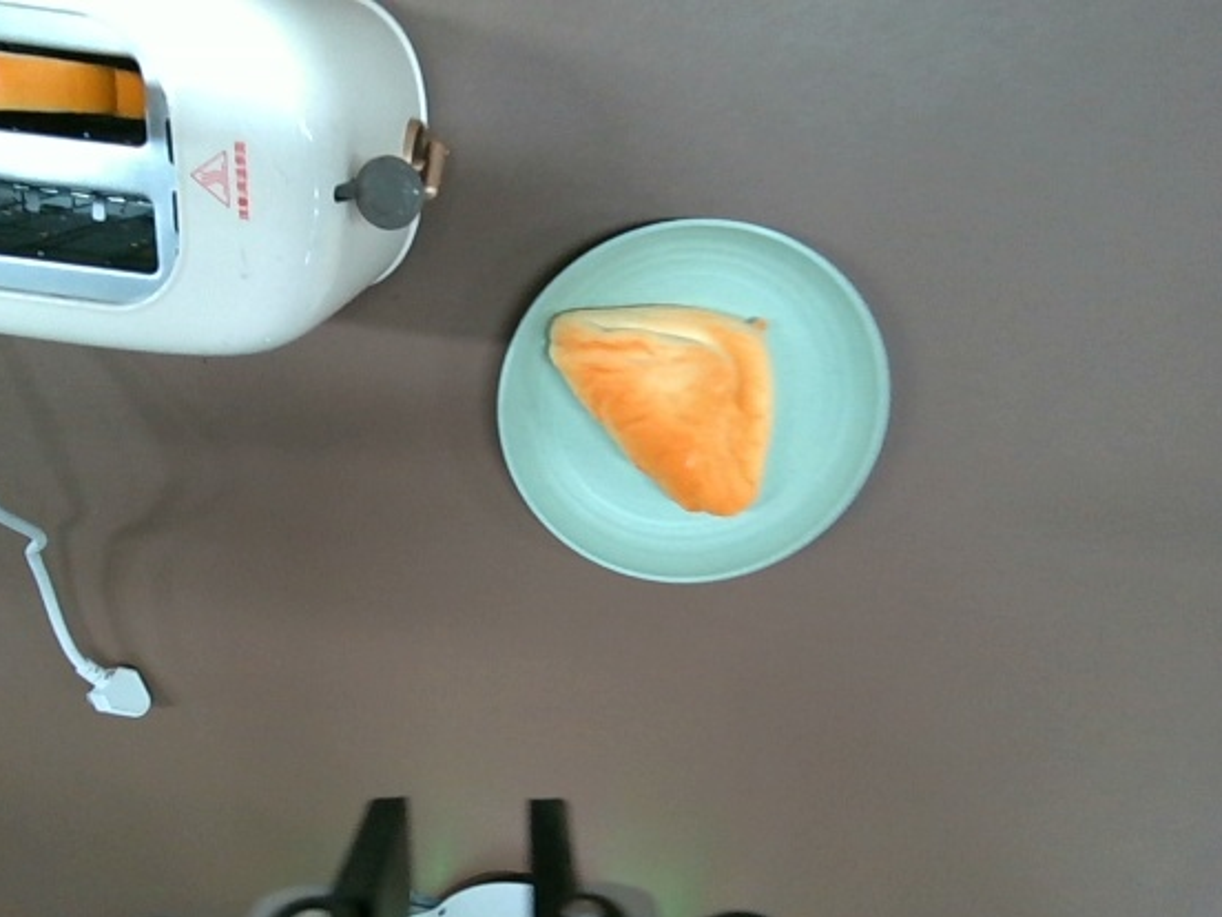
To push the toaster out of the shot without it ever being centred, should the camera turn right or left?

right

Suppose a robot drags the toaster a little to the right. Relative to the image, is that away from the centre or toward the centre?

toward the centre

